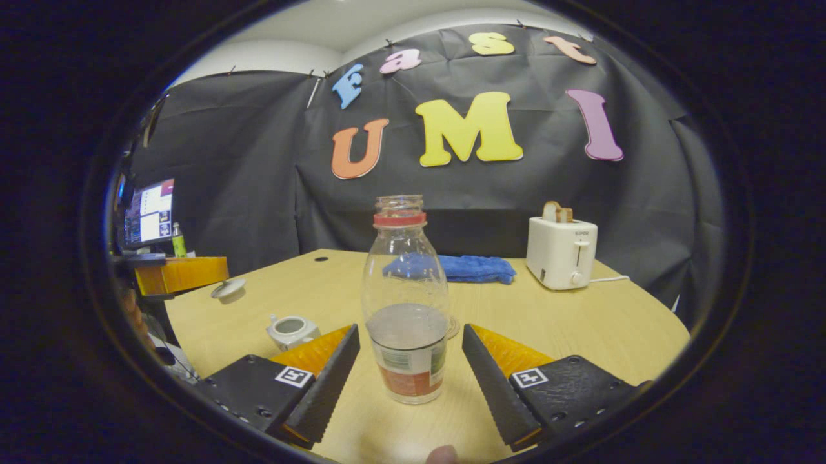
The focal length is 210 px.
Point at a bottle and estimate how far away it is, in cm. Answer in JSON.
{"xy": [405, 301], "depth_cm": 11.8}
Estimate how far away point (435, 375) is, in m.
0.129
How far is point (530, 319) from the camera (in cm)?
28.8
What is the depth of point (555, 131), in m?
0.455
